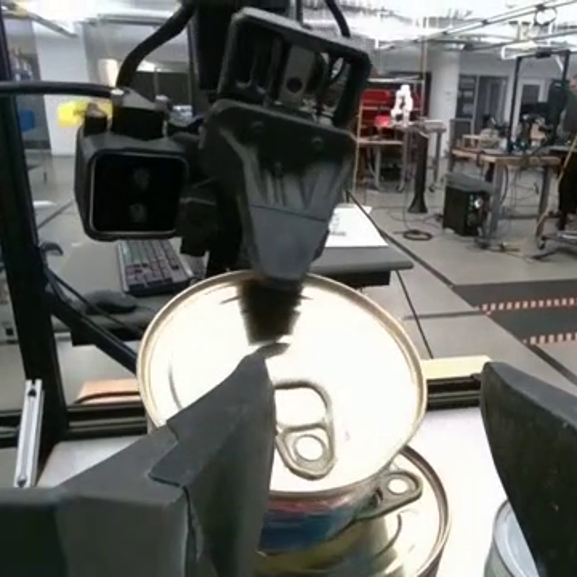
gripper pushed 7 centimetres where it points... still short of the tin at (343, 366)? No.
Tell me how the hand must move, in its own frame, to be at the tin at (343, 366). Left by 0.7 centimetres / down by 2.6 centimetres / forward by 5.3 centimetres.
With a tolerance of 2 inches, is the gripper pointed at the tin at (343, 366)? Yes.
